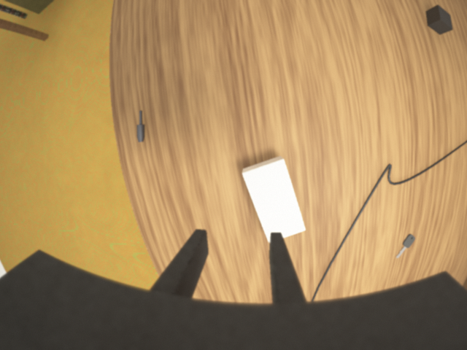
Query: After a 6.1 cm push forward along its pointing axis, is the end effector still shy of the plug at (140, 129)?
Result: Yes
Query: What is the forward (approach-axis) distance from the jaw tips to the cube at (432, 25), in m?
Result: Around 0.145 m forward.
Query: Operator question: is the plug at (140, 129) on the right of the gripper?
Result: No
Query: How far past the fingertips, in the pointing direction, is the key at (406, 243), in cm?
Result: Around 15.1 cm forward.
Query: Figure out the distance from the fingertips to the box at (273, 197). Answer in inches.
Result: I'd put it at 4.9 in.
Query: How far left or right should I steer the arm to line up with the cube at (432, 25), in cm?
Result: For the cube at (432, 25): 31.0 cm to the right.
